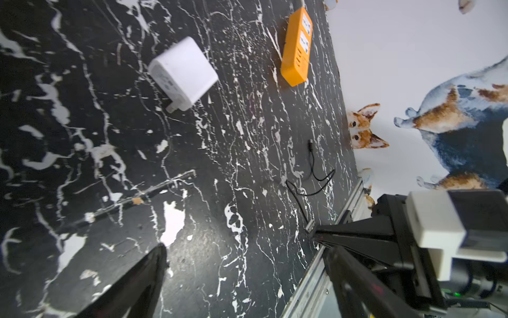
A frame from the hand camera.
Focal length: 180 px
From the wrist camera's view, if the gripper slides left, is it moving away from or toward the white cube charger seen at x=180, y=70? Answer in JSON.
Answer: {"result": "toward"}
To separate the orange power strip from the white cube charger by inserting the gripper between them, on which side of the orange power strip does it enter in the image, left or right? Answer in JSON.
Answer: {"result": "left"}
